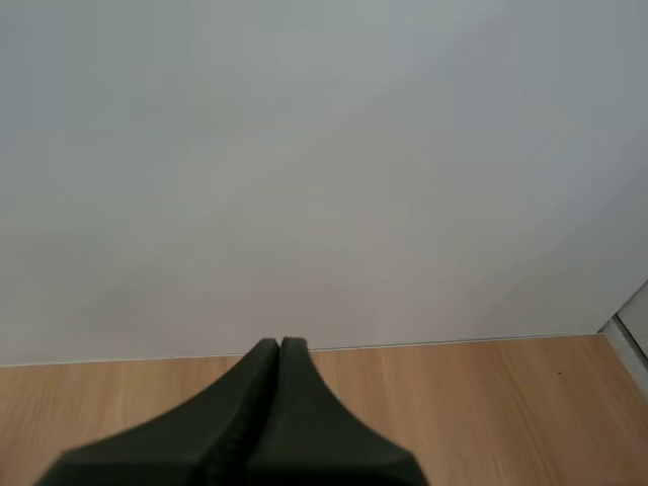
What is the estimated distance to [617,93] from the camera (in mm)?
300

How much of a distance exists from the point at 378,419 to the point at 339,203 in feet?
0.954

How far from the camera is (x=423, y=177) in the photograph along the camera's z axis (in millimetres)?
343

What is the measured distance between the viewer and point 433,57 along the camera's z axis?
26.9cm

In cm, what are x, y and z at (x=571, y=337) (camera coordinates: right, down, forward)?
(35.5, 13.2, 56.4)

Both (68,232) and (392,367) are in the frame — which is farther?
(392,367)

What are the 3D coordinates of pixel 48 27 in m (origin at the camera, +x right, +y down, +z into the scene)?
(-0.169, -0.133, 0.236)

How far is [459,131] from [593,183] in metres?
0.157

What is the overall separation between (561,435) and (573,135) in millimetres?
364

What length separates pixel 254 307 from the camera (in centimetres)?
45.9

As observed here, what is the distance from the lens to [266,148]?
309 mm

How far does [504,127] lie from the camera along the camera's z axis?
313 millimetres

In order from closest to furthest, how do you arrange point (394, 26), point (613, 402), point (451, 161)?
point (394, 26)
point (451, 161)
point (613, 402)

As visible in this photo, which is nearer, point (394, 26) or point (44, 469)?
point (394, 26)

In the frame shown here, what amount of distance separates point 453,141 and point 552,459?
395 millimetres

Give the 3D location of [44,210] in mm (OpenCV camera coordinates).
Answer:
(-241, -31, 331)

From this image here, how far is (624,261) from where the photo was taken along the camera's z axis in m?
0.454

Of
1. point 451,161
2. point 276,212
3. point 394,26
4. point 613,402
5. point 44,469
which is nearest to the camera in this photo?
point 394,26

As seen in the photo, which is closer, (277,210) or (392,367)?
(277,210)

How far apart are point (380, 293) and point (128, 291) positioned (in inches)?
10.95

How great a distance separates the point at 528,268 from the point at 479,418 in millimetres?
197

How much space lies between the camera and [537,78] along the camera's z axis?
28.6 centimetres

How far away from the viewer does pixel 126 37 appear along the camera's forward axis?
24.4 centimetres
